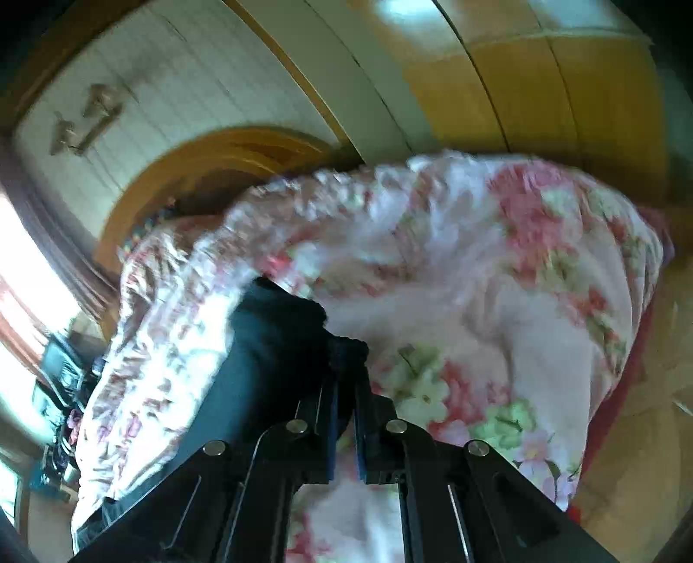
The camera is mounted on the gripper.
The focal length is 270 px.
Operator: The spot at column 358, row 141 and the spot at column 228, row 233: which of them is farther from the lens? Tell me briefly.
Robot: It's the spot at column 358, row 141.
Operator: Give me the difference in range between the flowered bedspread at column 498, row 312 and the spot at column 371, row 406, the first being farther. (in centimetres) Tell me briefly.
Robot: Looks like 7.2 cm.
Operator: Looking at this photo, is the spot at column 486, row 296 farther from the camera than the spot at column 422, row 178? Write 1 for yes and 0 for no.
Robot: 0
